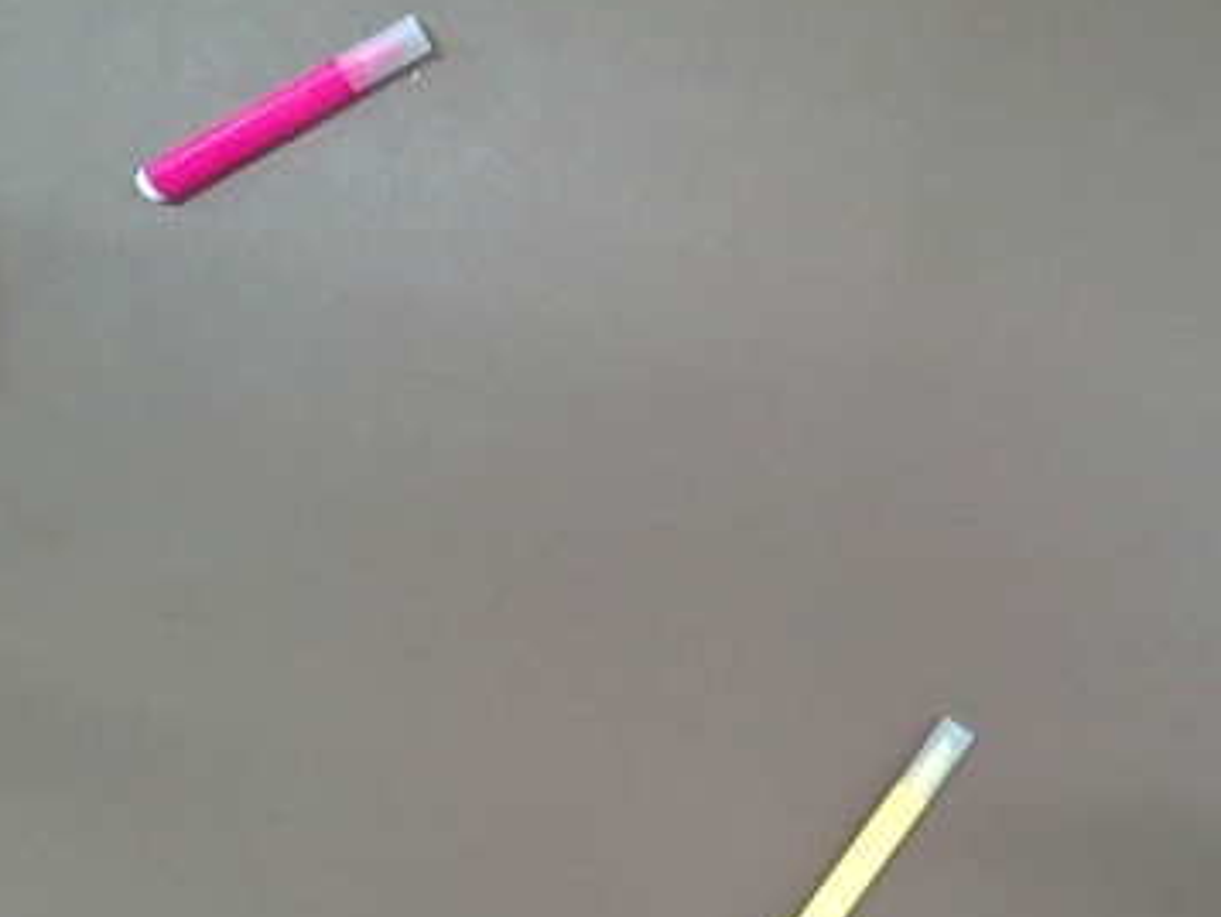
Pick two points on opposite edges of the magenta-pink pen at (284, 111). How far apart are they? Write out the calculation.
Real size ≈ 13.7 cm
Opposite edges: (141, 194), (426, 31)
Size in the image = sqrt((426 - 141)^2 + (194 - 31)^2) = 328 px
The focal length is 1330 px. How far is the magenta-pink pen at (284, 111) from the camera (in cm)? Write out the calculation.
Depth = focal length * real size / size in the image = 1330 * 13.7 / 328 = 55.6 cm
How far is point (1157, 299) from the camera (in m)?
0.54
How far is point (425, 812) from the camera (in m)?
0.59
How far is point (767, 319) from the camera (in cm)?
54.8
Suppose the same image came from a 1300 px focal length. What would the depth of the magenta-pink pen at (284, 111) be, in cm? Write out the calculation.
Depth = focal length * real size / size in the image = 1300 * 13.7 / 328 = 54.3 cm
